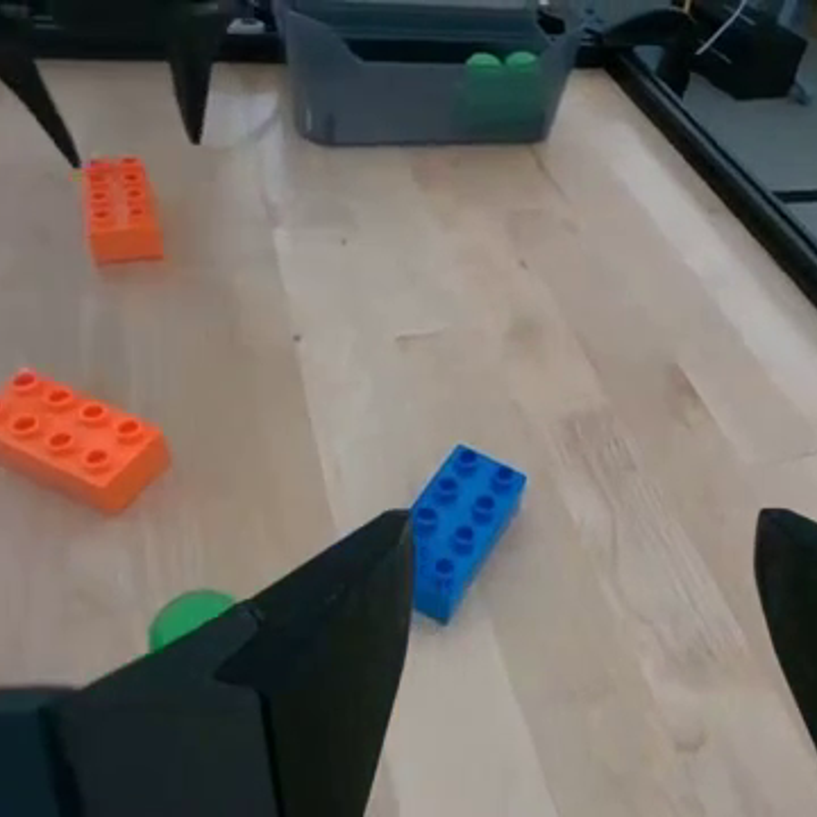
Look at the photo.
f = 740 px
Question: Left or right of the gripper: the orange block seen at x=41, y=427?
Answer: left

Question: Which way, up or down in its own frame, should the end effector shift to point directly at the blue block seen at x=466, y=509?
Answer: down

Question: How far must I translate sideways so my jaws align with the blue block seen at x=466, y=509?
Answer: 2.7 centimetres left

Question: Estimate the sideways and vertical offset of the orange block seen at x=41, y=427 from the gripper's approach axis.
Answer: 18.1 centimetres left; 4.1 centimetres down

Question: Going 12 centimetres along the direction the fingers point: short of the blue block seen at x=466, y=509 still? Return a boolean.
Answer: true

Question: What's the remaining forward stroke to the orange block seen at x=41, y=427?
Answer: 15.0 centimetres

